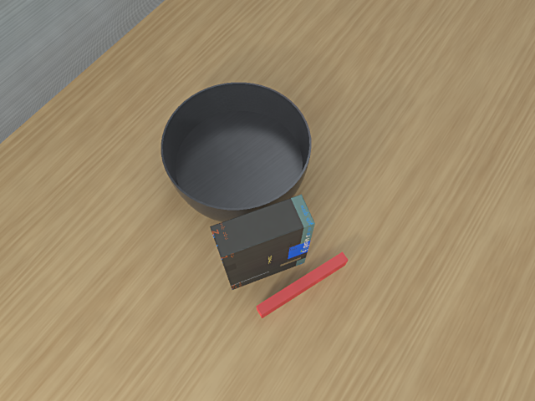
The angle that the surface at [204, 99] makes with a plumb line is 2°.
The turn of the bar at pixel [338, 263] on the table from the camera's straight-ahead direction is 58°.
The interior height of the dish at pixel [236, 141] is 4.2 cm.
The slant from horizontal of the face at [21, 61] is 90°.
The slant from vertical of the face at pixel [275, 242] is 0°.
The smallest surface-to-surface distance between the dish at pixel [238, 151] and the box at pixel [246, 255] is 2.7 cm.
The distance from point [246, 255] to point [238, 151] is 16.9 cm.
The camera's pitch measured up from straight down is 25°.
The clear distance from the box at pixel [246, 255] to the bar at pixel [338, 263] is 1.4 cm.
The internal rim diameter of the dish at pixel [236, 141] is 14.4 cm.
